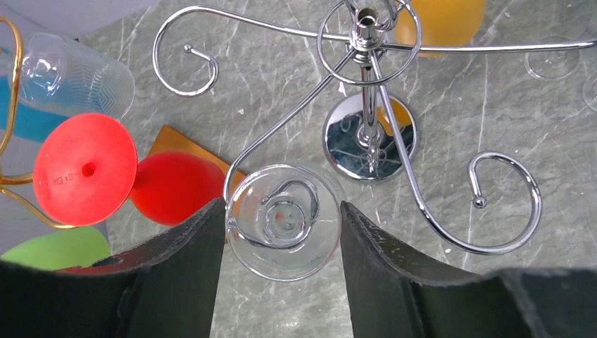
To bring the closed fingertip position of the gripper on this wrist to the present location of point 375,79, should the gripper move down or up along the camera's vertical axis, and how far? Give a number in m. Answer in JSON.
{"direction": "up", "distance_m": 0.070}

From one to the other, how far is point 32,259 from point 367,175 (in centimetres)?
41.4

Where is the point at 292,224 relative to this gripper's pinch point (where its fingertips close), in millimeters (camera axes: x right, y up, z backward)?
(4, -8, 1)

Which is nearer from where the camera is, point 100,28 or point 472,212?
point 472,212

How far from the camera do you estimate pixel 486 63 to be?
0.447 meters

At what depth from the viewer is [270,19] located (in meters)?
0.536

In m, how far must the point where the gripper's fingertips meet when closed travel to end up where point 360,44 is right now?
0.098

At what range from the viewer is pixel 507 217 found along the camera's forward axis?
0.427 metres

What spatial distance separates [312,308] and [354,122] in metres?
0.301

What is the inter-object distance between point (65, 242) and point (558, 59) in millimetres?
675

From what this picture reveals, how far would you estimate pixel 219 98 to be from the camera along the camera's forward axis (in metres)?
0.548

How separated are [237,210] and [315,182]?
0.040m

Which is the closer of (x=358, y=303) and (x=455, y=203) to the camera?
(x=358, y=303)

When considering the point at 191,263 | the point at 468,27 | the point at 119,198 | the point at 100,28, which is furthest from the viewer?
the point at 100,28

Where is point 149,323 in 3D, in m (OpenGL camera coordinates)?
(-0.034, -0.035, -0.070)

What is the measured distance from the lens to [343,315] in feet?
1.544

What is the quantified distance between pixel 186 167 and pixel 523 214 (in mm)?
449

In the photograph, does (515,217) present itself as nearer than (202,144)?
Yes

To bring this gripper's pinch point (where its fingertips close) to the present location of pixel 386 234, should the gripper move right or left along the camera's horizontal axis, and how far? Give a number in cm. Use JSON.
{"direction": "right", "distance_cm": 3.5}

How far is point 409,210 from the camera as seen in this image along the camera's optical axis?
459 mm

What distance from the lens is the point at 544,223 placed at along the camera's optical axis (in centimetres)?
41.5

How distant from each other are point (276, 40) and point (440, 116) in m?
0.301

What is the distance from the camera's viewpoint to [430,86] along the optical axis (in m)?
0.464

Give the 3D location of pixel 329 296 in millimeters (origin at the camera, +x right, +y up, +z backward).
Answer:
(51, -198, -478)

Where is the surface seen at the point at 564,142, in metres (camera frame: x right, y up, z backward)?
(0.371, 0.039, -0.417)

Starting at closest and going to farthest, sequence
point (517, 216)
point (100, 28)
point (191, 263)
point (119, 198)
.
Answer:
point (191, 263) → point (119, 198) → point (517, 216) → point (100, 28)

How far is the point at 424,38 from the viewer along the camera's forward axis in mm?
267
